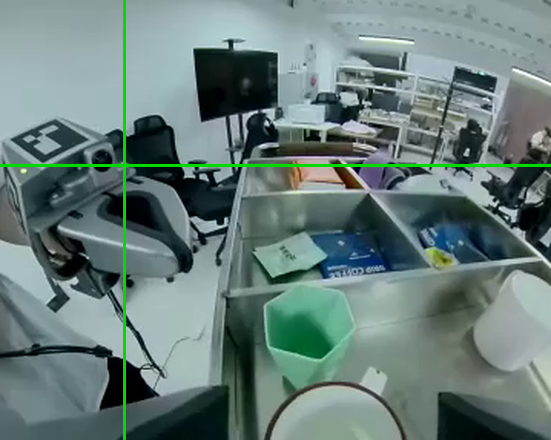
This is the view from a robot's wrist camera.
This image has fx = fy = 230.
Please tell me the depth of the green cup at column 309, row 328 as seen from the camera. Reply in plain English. Somewhere near 0.20 metres.
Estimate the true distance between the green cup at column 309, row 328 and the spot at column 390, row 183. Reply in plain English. ~0.39 metres
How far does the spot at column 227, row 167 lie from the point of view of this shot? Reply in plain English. Somewhere near 3.08 metres.
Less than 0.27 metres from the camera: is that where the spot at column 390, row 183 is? Nope.
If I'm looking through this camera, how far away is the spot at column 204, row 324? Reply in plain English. 1.49 metres from the camera.
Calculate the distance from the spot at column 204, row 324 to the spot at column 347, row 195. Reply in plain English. approx 1.46 metres
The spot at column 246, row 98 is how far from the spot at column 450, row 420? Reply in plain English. My estimate is 3.09 metres.
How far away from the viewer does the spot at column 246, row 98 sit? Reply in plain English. Around 2.73 metres.
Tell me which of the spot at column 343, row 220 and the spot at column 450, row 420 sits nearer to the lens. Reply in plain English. It's the spot at column 450, row 420.
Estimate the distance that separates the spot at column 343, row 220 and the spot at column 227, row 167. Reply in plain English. Best guess: 2.84 metres.
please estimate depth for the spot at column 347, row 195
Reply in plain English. Roughly 0.39 metres.
